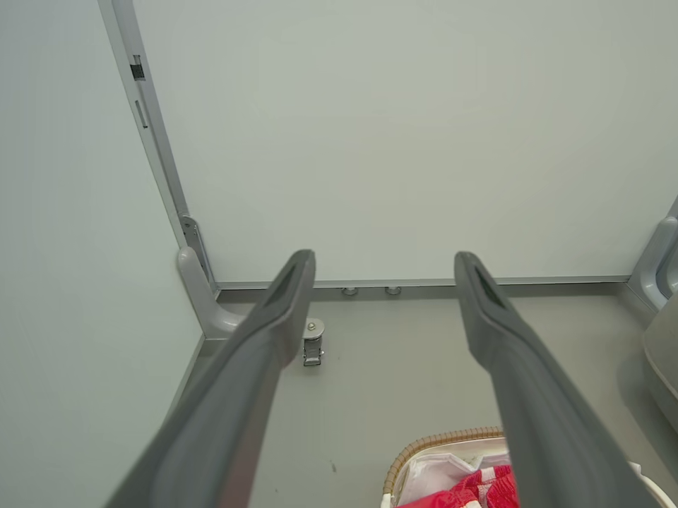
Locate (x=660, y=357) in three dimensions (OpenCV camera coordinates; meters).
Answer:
(0.502, 0.164, 0.480)

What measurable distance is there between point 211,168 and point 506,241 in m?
0.570

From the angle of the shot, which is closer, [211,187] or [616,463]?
[616,463]

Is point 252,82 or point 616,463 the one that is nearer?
point 616,463

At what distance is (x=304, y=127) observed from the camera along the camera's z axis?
543 mm

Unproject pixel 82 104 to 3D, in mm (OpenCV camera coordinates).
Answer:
(-245, -144, 341)

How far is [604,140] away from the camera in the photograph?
1.774ft

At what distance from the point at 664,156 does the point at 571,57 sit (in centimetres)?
29.1

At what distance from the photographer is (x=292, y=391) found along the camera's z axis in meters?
0.623

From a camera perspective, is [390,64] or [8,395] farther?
[390,64]

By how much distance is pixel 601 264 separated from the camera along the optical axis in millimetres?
706

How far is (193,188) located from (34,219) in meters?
0.325

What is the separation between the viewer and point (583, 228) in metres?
0.650

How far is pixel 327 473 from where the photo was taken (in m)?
0.514

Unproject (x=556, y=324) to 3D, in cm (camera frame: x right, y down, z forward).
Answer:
(48.1, 15.8, 71.8)

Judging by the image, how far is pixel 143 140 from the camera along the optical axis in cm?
44.3

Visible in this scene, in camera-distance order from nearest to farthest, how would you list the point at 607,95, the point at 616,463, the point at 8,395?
the point at 616,463
the point at 8,395
the point at 607,95

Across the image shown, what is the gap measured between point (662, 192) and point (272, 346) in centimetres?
84.4

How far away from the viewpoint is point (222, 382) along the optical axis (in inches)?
2.72

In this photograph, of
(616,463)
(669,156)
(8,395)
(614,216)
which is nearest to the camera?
(616,463)

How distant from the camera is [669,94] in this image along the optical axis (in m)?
0.490

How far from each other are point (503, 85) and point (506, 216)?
0.245 meters

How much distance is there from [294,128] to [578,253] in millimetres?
633
